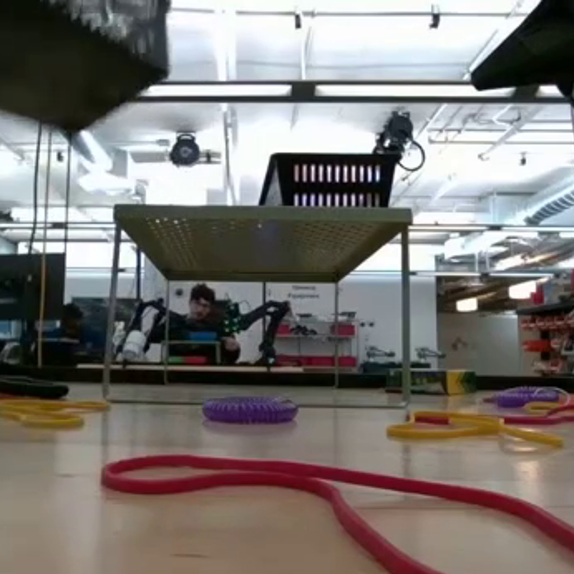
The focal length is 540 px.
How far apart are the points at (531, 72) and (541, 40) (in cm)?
2.1
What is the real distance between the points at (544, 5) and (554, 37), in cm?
2.6
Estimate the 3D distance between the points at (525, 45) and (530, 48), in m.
0.005
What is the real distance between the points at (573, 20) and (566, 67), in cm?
2.8
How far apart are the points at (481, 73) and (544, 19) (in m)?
0.047
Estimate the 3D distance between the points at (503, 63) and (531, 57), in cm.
1.7
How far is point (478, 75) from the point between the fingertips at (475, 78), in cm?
0.6
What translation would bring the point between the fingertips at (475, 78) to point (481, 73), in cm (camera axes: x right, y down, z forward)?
0.1, -0.1, -0.7
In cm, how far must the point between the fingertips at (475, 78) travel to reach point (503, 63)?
2.0
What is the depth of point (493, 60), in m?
0.369
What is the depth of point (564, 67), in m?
0.361
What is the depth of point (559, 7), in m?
0.353
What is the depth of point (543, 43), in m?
0.349
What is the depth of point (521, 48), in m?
0.358
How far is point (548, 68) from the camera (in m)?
0.364
